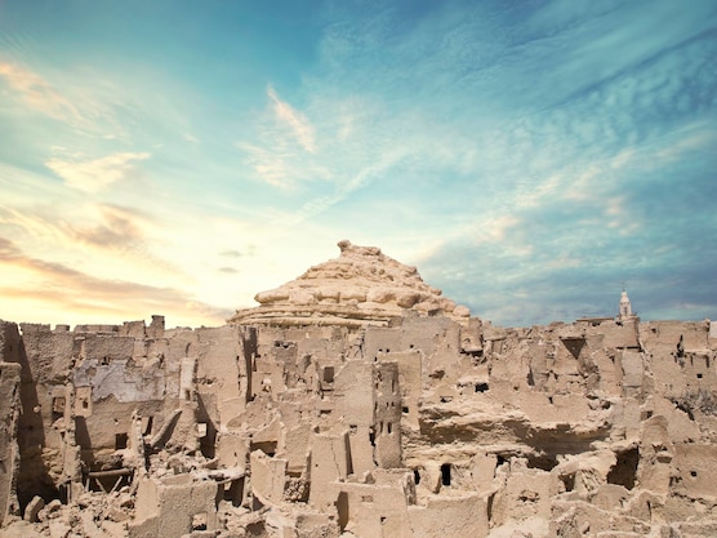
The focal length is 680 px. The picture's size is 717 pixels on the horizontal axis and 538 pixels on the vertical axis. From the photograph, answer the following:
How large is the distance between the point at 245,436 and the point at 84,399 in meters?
5.40

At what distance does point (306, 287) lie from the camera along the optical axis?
4852 cm

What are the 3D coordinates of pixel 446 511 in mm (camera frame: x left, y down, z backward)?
(-2463, 6762, -18906)

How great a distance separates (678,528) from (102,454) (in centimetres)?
1693

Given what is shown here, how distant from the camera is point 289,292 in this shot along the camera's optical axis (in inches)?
1860

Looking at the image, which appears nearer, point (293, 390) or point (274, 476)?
point (274, 476)

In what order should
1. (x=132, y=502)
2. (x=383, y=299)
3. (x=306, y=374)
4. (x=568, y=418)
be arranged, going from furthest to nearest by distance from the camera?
(x=383, y=299) > (x=306, y=374) > (x=568, y=418) > (x=132, y=502)

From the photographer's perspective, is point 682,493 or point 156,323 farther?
point 156,323

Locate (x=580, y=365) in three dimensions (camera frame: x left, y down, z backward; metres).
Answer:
(-9.06, 3.94, -27.59)

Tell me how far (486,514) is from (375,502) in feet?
10.5

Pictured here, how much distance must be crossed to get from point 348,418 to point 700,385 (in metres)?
17.0

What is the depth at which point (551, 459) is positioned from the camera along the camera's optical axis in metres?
23.4

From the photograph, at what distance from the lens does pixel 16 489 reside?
19.1m

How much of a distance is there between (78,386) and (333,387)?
8.86 metres

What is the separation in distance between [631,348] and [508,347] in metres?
6.31

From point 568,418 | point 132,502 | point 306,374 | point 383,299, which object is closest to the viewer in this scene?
point 132,502

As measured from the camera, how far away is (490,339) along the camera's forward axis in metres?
31.9

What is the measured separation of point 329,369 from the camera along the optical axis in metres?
26.6

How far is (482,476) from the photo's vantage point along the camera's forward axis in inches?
895

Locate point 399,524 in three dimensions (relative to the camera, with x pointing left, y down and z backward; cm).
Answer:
(-115, 723, -1920)

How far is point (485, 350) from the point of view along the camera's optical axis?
28016mm

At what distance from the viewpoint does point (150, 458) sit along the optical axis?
21615mm
